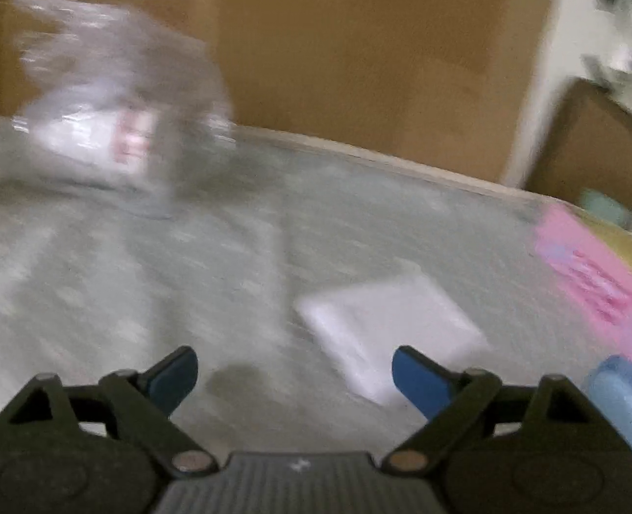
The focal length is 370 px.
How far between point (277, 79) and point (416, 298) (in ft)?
0.864

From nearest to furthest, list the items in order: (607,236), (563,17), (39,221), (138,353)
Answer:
1. (138,353)
2. (39,221)
3. (563,17)
4. (607,236)

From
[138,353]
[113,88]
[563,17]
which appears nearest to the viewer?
[138,353]

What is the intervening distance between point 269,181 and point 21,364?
0.295 metres

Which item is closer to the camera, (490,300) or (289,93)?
(490,300)

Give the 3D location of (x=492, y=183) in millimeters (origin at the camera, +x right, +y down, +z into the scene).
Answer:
(239, -100, 448)

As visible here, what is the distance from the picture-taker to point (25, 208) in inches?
8.79

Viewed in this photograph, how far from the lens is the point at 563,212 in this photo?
0.352 meters

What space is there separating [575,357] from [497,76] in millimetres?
325

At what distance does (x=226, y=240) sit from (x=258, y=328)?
8.9cm

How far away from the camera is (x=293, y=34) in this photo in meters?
0.324

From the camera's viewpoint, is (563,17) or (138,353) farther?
(563,17)

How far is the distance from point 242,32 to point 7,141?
257 mm

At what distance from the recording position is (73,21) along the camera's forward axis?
0.778 ft

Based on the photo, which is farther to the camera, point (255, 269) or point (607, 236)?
point (607, 236)

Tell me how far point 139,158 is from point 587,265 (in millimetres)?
420

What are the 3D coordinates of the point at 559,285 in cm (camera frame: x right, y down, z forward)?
(26.5, 2.9, 33.1)

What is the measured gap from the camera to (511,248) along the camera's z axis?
0.381 metres

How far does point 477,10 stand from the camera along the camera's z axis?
0.314 m

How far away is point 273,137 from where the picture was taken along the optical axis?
1.271ft

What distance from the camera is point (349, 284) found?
0.802ft

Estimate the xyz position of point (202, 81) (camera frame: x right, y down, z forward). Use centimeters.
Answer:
(-10.4, -16.3, 29.9)

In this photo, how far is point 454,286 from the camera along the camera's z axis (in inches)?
10.88
